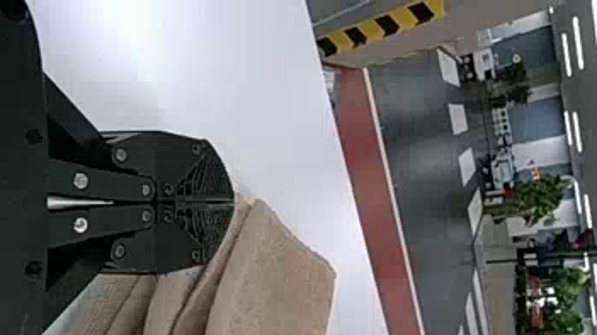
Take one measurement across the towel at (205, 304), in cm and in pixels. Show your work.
Real span ≈ 20.1 cm
Endpoints: (85, 304), (330, 304)
Apparent span = 330 - 85 = 245 px
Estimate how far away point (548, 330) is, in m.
9.639
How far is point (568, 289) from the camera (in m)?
11.034
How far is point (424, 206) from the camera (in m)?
3.995
